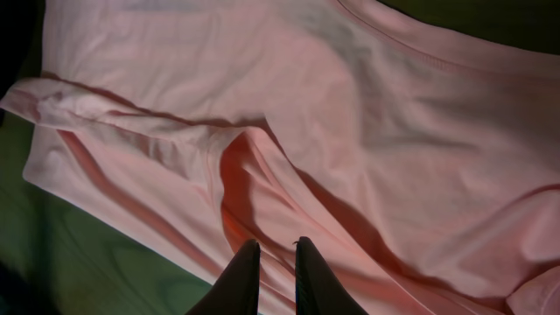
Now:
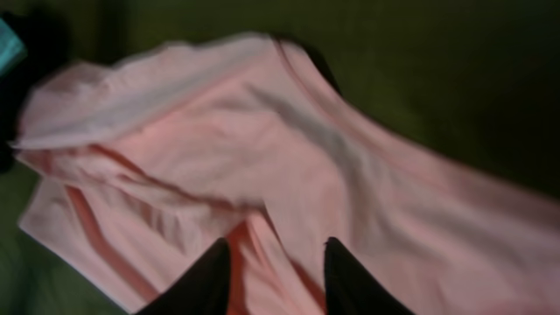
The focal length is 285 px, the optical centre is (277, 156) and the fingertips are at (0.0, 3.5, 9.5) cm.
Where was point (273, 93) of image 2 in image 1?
out of view
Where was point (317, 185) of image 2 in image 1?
[320, 86]
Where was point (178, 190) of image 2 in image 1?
[171, 116]
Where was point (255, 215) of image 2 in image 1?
[254, 129]
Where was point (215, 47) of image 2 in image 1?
out of view
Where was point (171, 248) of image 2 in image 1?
[172, 174]
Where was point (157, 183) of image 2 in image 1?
[148, 112]
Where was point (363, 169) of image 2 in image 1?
[373, 59]
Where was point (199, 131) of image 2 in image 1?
[187, 48]
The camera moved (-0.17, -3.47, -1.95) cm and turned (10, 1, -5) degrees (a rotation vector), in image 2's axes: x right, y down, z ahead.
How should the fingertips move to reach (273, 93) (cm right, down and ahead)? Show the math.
In image 1: out of view, so can't triangulate
Estimated depth ~ 25.9 cm
Right of the camera = (x - centre x) * depth / focal length = (273 - 277) * 25.9 / 285 = -0.4 cm
Down from the camera = (y - centre y) * depth / focal length = (93 - 156) * 25.9 / 285 = -5.7 cm
Offset = (right, down, depth) - fingertips = (-0.4, -5.7, 25.9) - (0.0, 3.5, 9.5) = (-0.4, -9.2, 16.4) cm
Would closing now pinch that exact spot? no
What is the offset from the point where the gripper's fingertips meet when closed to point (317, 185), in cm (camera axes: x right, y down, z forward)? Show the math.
In image 1: (320, 86)
Lens distortion: small
With the camera's turn undone = (320, 86) rotated by (-10, -1, 5) degrees = (318, 141)
Shift in y = 141 - 185 = -44 px
Pixels from centre = 141 - 156 = -15 px
Depth = (focal length * move down - pixels from centre * move ahead) / shift = (285 * (-3.47) - (-15) * (-1.95)) / (-44) = (-988.95 - 29.25) / (-44) = -1018.2 / (-44) = 23.1 cm
Right of the camera = (x - centre x) * depth / focal length = (317 - 277) * 23.1 / 285 = 3.2 cm
Down from the camera = (y - centre y) * depth / focal length = (185 - 156) * 23.1 / 285 = 2.4 cm
Offset = (right, down, depth) - fingertips = (3.2, 2.4, 23.1) - (0.0, 3.5, 9.5) = (3.2, -1.1, 13.6) cm
Would closing now pinch that exact spot? no
